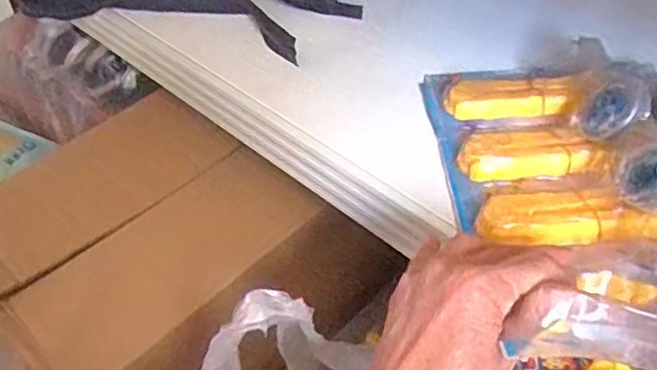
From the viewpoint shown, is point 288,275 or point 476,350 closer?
point 476,350

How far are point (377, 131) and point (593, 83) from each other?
18.0 cm

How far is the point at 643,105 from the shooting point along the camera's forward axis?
43.6 cm

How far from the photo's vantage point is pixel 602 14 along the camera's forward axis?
0.637 m

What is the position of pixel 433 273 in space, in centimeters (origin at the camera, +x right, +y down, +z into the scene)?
(5.1, 4.3, 32.2)

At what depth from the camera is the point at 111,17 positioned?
2.033ft

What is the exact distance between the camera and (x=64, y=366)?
0.495m

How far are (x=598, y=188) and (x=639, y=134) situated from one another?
0.043 meters

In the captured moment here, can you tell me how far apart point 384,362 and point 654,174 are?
212mm

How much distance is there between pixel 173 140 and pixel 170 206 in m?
0.084

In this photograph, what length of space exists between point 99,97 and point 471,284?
22.81 inches

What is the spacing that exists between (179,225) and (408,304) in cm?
34.6

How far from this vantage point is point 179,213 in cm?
62.6

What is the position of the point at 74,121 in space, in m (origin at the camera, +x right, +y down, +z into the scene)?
(-0.309, -0.077, 0.764)

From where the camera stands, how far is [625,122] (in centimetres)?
44.2

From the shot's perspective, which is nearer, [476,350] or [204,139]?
[476,350]

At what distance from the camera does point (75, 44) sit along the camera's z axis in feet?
2.480

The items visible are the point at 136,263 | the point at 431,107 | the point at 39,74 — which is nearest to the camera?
the point at 431,107

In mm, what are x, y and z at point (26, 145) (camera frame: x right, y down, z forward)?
(-396, -51, 820)

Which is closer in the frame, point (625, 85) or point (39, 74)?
point (625, 85)

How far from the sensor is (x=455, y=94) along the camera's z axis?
51.3 cm

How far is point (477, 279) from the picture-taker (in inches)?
11.97

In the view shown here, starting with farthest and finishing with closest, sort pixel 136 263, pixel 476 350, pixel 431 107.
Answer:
1. pixel 136 263
2. pixel 431 107
3. pixel 476 350
